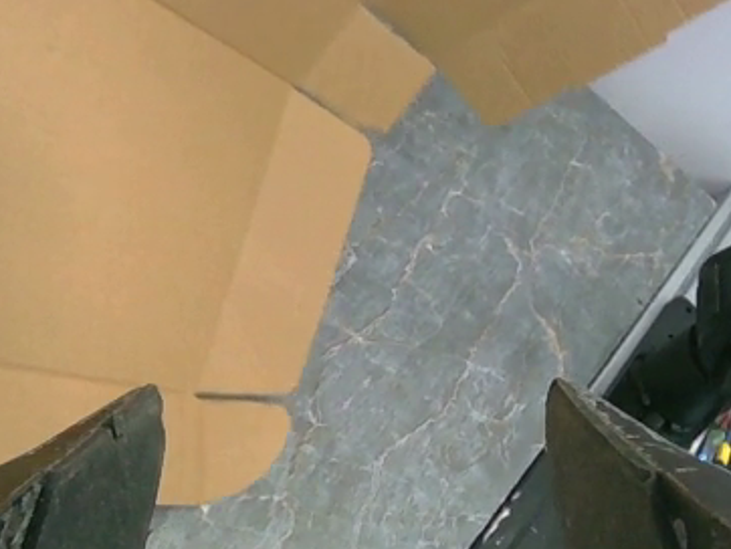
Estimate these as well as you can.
In three-dimensional space, how far apart are point (x=388, y=541) and point (x=705, y=235) (centimetres)? Reply in plain English. 44.4 cm
In this picture, how far from the camera is point (x=592, y=138) (centimetres)? Reply in plain English. About 72.8 cm.
If you measured from the camera, would point (x=437, y=499) or point (x=425, y=112) be closer? Reply in plain English. Point (x=437, y=499) is the nearer one.
